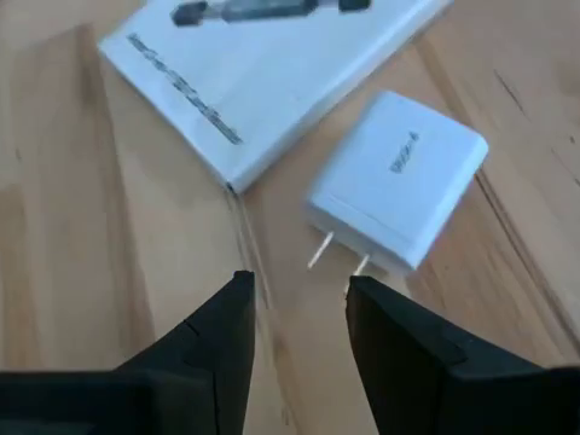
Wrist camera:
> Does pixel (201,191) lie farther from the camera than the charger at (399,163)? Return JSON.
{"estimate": true}
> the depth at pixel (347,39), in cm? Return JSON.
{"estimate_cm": 14.3}
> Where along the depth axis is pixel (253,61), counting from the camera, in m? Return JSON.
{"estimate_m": 0.144}
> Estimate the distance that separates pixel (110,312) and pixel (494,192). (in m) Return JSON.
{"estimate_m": 0.142}
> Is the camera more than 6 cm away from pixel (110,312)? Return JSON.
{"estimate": true}
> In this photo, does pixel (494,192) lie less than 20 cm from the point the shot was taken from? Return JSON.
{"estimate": true}
